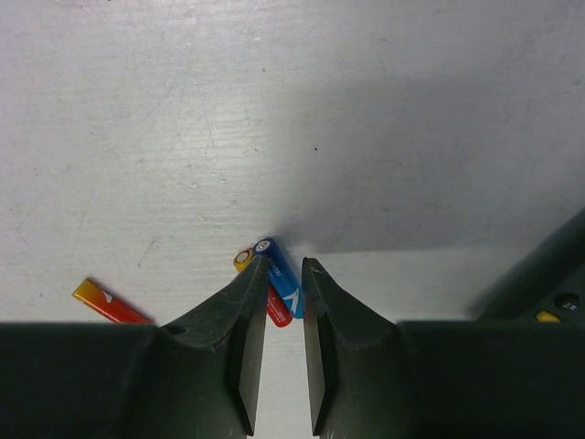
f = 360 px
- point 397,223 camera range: 14.6 cm
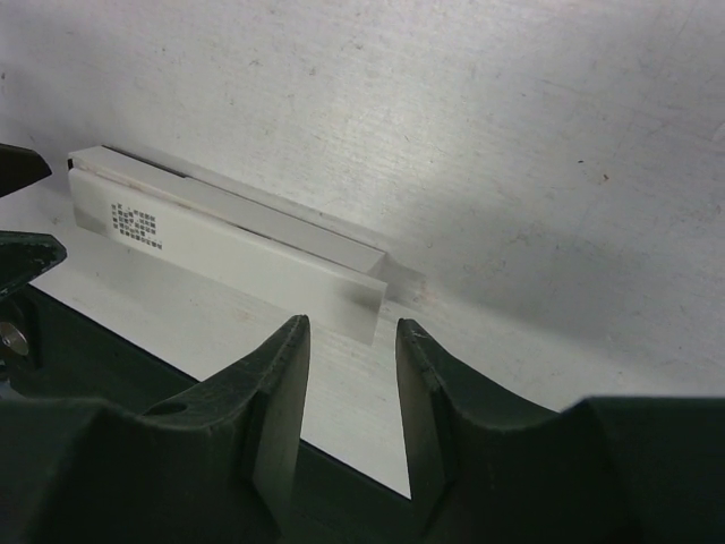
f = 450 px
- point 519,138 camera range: 14.4 cm
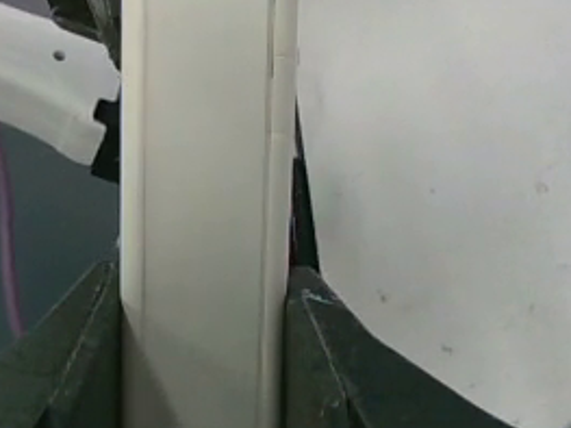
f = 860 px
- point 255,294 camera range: 12.6 cm
